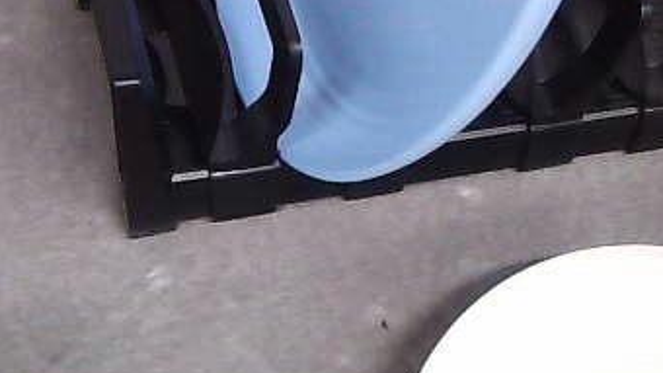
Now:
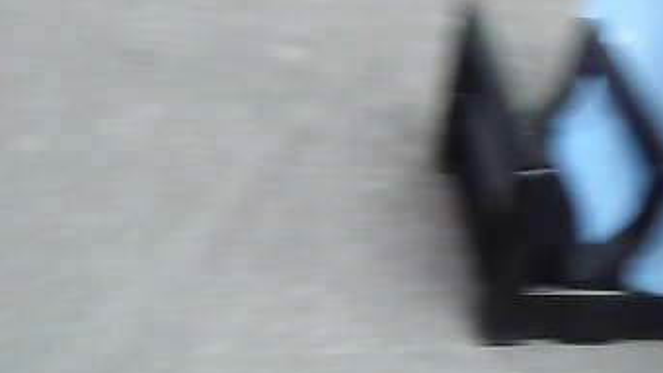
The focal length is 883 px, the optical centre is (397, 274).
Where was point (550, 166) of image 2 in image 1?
[133, 77]
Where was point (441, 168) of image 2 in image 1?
[82, 8]
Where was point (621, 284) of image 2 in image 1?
[270, 157]
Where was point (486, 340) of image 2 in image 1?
[133, 233]
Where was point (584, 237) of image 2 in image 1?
[225, 109]
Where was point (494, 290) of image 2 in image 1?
[124, 188]
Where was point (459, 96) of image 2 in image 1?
out of view
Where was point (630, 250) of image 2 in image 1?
[268, 125]
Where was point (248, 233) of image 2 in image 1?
out of view
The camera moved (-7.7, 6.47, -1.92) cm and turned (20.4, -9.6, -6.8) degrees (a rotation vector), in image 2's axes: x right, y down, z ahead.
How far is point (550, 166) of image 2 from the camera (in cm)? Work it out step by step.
Same point in image 1: (133, 77)
Lens distortion: small
Without the rotation = (133, 77) rotated by (-20.4, 9.6, 6.8) degrees = (298, 377)
Shift in x = 298 - 550 = -252 px
Pixels from centre = 298 - 397 = -99 px
Depth = (focal length * move right - pixels from centre * move ahead) / shift = (883 * (-7.7) - (-99) * (-1.92)) / (-252) = (-6799.1 - 190.08) / (-252) = -6989.18 / (-252) = 27.7 cm
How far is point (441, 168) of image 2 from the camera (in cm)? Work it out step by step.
Same point in image 1: (82, 8)
Lens distortion: small
Without the rotation = (82, 8) rotated by (-20.4, 9.6, 6.8) degrees = (264, 310)
Shift in x = 264 - 441 = -177 px
Pixels from centre = 264 - 397 = -133 px
Depth = (focal length * move right - pixels from centre * move ahead) / shift = (883 * (-7.7) - (-133) * (-1.92)) / (-177) = (-6799.1 - 255.36) / (-177) = -7054.46 / (-177) = 39.9 cm
